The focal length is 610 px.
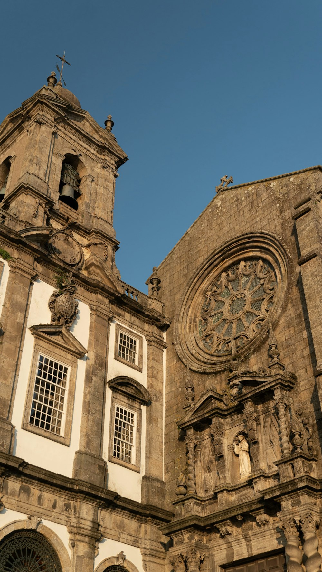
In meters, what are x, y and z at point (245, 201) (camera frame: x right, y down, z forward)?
(2.97, -2.94, 21.44)

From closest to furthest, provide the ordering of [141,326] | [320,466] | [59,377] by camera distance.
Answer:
1. [320,466]
2. [59,377]
3. [141,326]

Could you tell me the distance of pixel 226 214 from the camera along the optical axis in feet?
72.2

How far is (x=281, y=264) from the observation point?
1861 cm

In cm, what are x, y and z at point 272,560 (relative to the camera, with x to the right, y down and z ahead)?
(261, 643, 1437)

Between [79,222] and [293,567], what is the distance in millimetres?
13310

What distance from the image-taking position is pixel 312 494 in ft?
44.8

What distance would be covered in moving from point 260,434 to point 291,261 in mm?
5222

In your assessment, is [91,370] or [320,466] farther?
[91,370]

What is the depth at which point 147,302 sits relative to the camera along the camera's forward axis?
72.1 ft

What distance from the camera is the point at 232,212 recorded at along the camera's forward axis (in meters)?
21.8

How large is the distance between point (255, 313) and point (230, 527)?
6.45 metres

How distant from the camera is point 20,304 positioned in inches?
664

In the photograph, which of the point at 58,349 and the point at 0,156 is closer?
the point at 58,349

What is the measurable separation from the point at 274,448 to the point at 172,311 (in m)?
7.62

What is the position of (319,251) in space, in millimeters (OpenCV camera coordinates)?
(4403, -968, 17062)

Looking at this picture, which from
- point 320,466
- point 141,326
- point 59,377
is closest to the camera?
point 320,466

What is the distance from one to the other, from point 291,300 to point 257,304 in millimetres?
1904

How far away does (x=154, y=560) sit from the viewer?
16.8m

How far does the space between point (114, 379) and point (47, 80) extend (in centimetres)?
1327

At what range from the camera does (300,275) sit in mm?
17422

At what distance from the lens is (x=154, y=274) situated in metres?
23.7

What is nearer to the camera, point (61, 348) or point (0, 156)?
point (61, 348)
